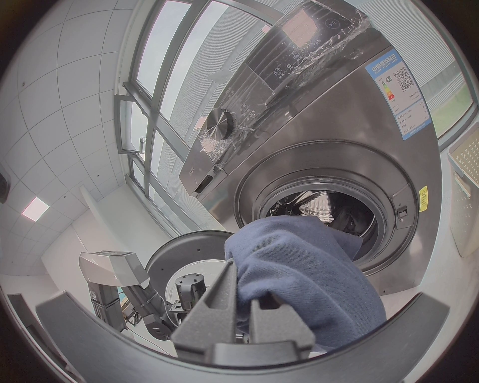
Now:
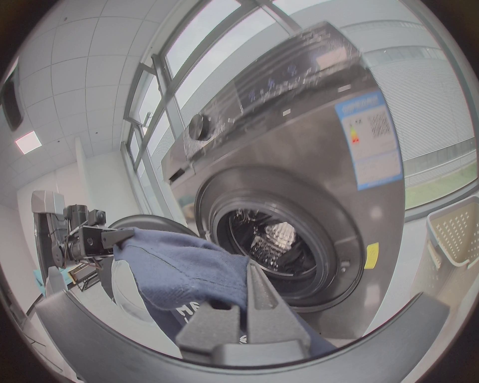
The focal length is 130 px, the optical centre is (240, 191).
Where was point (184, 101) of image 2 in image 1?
[169, 115]
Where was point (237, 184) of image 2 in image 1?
[282, 170]
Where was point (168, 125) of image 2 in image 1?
[163, 142]
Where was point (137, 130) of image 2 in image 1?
[136, 158]
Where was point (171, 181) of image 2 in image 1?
[198, 192]
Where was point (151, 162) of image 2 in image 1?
[159, 182]
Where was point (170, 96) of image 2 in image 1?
[156, 115]
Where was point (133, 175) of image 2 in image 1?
[146, 201]
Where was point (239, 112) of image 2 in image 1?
[269, 93]
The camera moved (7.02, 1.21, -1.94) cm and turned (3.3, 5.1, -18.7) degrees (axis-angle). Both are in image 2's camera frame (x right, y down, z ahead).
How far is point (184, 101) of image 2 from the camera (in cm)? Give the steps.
Match in image 1: (169, 115)
Lens distortion: too large to triangulate
Depth by eye ≈ 130.9 cm
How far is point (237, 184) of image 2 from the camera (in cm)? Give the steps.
Match in image 1: (282, 170)
Lens distortion: small
Without the rotation = (282, 170) rotated by (-3.3, -5.1, 18.7) degrees = (273, 190)
Parallax in x = 273 - 237 = 36 px
Pixels from centre = 273 - 240 = 33 px
Depth = (focal length · move right - pixels from centre · move ahead) / parallax = (130 · 7.02 - 33 · (-1.94)) / 36 = (912.6 - (-64.02)) / 36 = 976.62 / 36 = 27.1 cm
